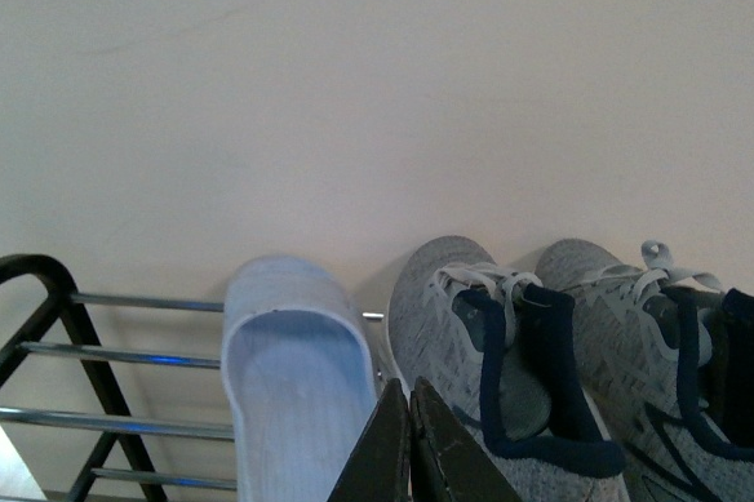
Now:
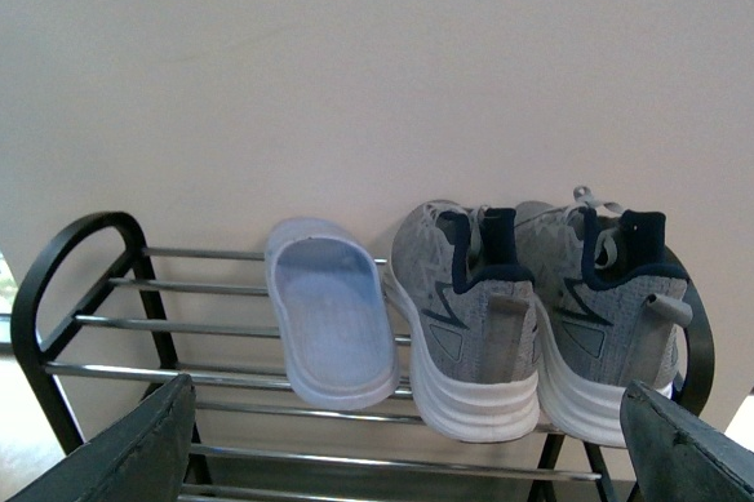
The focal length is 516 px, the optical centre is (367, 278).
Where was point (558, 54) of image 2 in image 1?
[619, 49]
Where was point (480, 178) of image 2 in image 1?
[505, 209]
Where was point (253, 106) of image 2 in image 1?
[205, 116]
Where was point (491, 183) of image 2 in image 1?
[518, 216]
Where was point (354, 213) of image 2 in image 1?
[341, 250]
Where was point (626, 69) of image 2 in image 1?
[712, 69]
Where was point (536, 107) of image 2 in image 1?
[584, 120]
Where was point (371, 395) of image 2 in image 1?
out of view
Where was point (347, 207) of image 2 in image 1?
[333, 242]
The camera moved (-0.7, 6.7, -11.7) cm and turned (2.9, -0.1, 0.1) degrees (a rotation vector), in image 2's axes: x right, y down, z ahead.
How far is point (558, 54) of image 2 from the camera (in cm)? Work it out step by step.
Same point in image 1: (619, 49)
Lens distortion: small
Without the rotation = (619, 49) rotated by (-2.9, 0.1, -0.1) degrees = (614, 79)
Disparity in x = 614 − 558 = 56 px
Pixels from centre = 614 − 367 = 247 px
Depth = (focal length × move right − pixels from centre × move ahead) ÷ disparity = (516 × (-0.7) − 247 × (-11.7)) ÷ 56 = (-361.2 − (-2889.9)) ÷ 56 = 2528.7 ÷ 56 = 45.2 cm
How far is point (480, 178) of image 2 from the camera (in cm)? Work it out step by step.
Same point in image 1: (505, 209)
Lens distortion: small
Without the rotation = (505, 209) rotated by (-2.9, 0.1, -0.1) degrees = (505, 235)
Disparity in y = 235 − 178 = 57 px
Pixels from centre = 235 − 278 = -43 px
Depth = (focal length × move down − pixels from centre × move ahead) ÷ disparity = (516 × 6.7 − (-43) × (-11.7)) ÷ 57 = (3457.2 − 503.1) ÷ 57 = 2954.1 ÷ 57 = 51.8 cm
